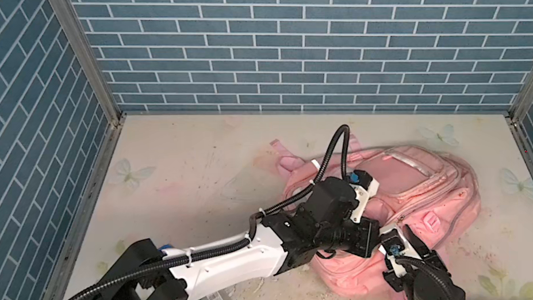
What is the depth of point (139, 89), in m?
1.212
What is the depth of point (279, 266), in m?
0.609
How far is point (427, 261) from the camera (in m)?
0.726
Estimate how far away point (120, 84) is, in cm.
119.1
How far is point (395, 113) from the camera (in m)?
1.277
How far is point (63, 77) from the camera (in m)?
1.024
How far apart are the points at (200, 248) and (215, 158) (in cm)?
62.2
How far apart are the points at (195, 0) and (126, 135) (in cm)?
44.2
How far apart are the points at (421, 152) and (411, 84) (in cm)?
32.3
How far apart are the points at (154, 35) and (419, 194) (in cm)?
74.6
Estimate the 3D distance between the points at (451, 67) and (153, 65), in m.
0.806
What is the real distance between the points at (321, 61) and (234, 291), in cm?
61.6
